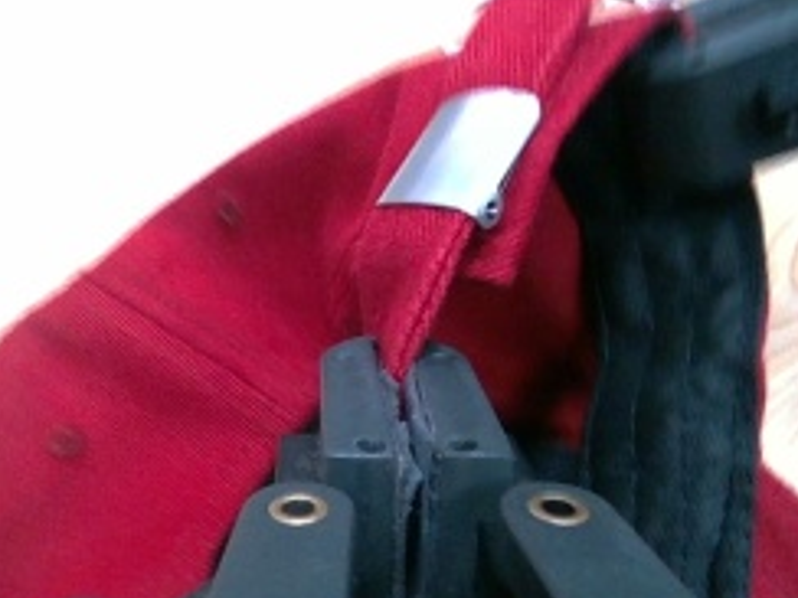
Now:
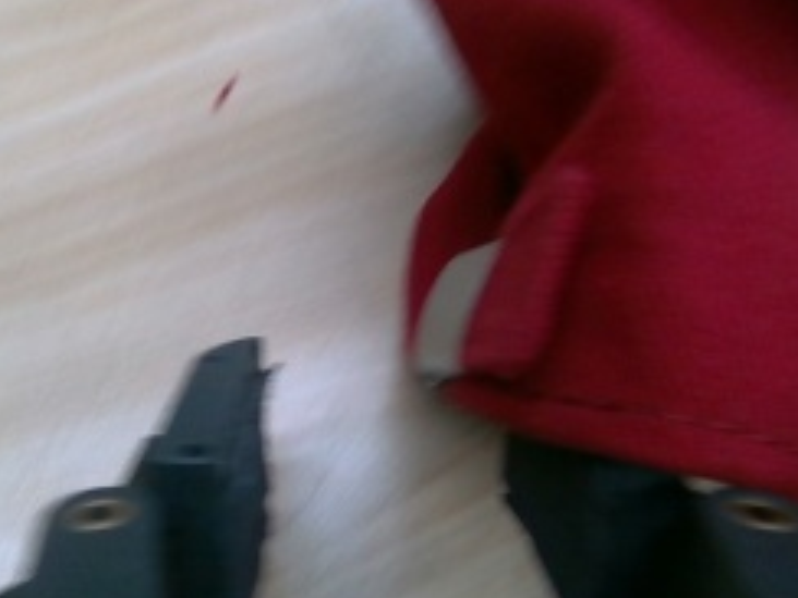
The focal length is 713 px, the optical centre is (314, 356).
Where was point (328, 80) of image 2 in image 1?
out of view
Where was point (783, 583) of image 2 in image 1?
on the gripper
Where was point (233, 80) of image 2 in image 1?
out of view
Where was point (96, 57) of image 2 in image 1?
out of view
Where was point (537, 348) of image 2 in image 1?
moved
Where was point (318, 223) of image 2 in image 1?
out of view
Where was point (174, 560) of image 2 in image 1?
on the gripper
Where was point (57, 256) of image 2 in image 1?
out of view
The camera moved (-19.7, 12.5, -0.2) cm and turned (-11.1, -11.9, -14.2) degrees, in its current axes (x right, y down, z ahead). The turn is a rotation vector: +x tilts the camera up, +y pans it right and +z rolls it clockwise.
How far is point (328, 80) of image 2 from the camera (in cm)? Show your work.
In image 1: out of view, so can't triangulate
Estimated depth ≈ 16.0 cm
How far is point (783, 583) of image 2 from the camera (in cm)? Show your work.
In image 1: it moves with the camera, so can't triangulate
Estimated depth ≈ 5.9 cm
